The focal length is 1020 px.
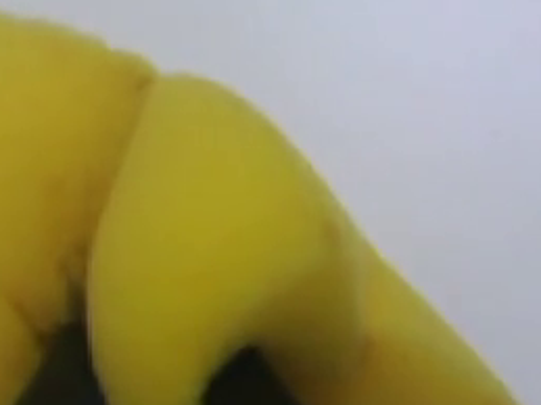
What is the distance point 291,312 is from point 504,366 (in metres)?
0.050

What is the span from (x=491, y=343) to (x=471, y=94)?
0.132 feet

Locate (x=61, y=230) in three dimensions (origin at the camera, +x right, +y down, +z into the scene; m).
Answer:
(-0.025, 0.003, 0.123)

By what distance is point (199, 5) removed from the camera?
0.178 metres

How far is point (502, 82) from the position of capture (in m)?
0.170

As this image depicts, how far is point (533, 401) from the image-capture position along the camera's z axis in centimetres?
15.2

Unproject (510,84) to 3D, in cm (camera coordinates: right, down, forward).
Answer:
(3.8, -1.9, 17.0)

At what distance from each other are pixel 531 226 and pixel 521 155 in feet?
0.038

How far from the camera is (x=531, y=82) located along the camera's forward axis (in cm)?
17.0

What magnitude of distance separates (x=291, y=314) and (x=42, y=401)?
0.032 m

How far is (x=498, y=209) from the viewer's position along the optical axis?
0.535ft

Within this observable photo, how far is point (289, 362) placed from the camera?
0.386 feet

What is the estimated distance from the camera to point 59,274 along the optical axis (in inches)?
4.76

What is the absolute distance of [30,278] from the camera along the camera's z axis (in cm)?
12.1

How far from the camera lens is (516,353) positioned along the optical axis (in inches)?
6.09

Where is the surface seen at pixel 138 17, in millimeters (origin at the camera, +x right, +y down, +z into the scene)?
(-23, -32, 177)

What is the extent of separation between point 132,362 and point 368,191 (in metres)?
0.068
